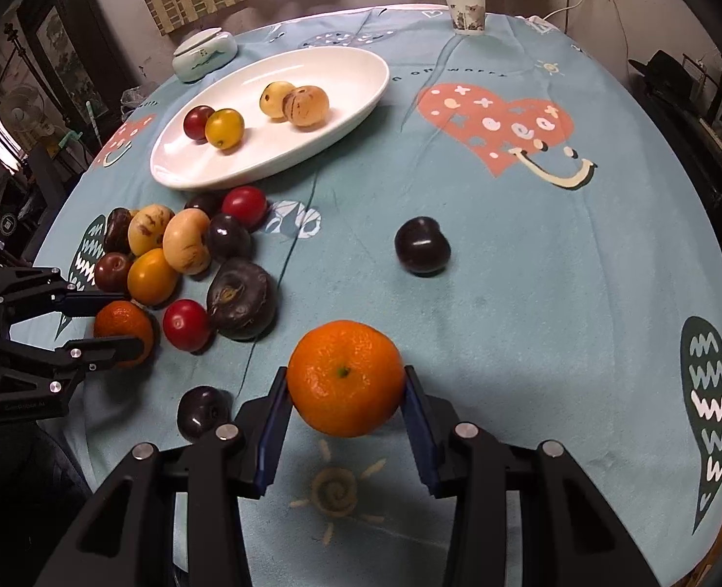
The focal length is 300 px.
Answer this for the image: pixel (344, 322) closer to the camera than pixel (240, 193)? Return a boolean.

True

Say the depth of pixel (131, 205). (in m) Number only.

0.246

So how far away from us is pixel (211, 207) in this picture (m)? Number only.

0.195

Pixel (421, 152) — depth (m)? Number only.

0.206

What's the straight distance from pixel (421, 152) over to pixel (211, 207) (m)? Number only.

0.163

How far away from the viewer does pixel (458, 132) sit (m)? Number only.

0.211

What is the Euclidean distance between pixel (337, 238) and pixel (458, 132) (m)? Number only.

0.140

Find the distance between pixel (337, 238) and the camera. (in m) Number only.

0.183

